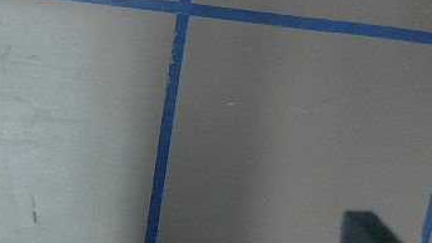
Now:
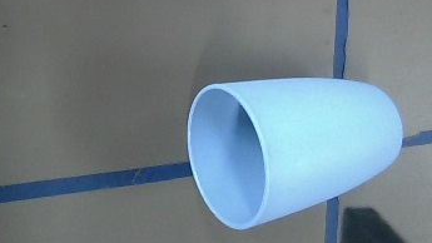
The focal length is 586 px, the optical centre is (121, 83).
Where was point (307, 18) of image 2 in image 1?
out of view
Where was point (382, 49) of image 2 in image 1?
out of view
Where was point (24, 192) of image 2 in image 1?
[223, 13]
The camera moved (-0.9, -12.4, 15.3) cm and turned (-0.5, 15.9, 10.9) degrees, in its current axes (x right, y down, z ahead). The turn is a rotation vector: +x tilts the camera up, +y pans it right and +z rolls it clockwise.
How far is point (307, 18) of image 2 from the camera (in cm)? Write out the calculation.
Same point in image 1: out of view, so can't triangulate
Estimated depth: about 36.6 cm
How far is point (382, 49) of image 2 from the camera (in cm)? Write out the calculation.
Same point in image 1: out of view, so can't triangulate
Estimated depth: about 38.7 cm
